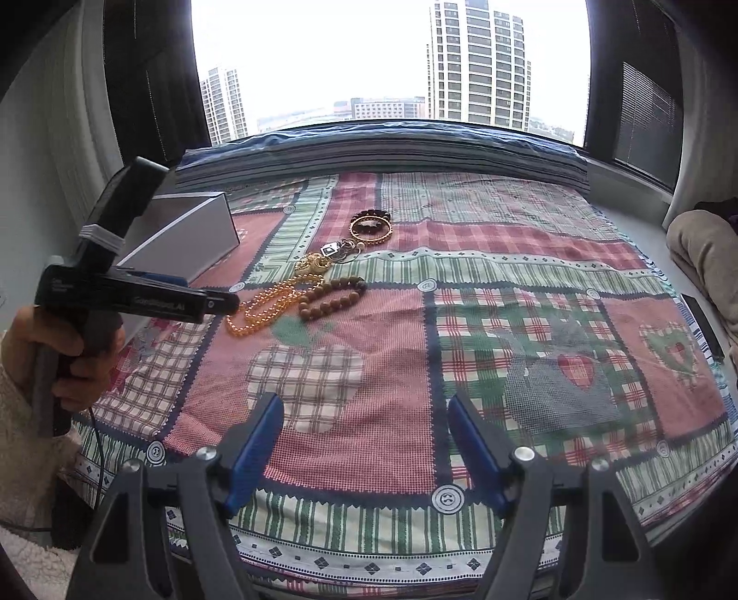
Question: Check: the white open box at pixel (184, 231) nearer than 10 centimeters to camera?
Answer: No

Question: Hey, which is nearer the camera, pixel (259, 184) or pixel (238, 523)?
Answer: pixel (238, 523)

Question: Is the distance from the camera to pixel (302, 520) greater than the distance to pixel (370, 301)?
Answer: No

